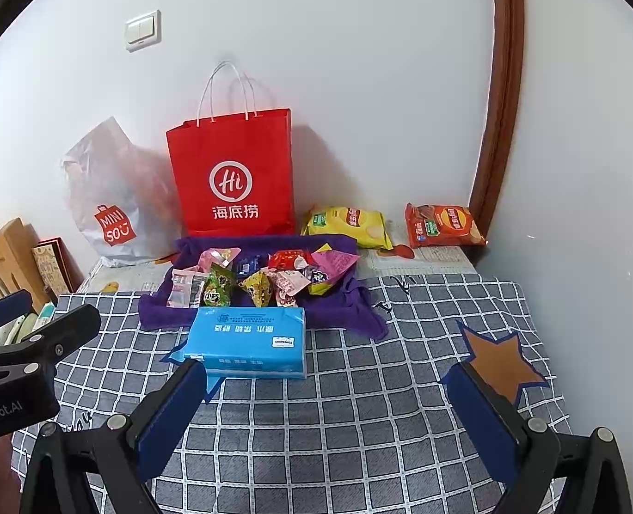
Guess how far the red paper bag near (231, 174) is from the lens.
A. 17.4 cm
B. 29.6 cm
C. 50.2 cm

C.

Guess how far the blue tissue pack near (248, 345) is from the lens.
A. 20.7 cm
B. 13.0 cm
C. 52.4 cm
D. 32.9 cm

D.

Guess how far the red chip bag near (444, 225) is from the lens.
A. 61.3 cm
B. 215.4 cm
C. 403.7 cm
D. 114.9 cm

A.

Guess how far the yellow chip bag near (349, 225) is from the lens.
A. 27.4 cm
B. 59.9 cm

B.

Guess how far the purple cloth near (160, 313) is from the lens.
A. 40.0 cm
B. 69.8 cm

A.

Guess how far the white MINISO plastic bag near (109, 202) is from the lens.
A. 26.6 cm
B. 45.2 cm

B.

